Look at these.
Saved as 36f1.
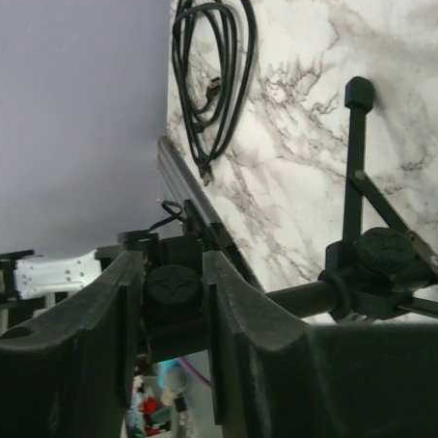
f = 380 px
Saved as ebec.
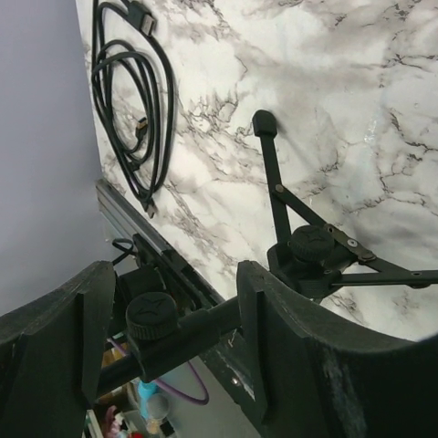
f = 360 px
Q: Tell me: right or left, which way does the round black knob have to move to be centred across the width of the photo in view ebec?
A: right
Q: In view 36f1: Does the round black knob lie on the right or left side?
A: right
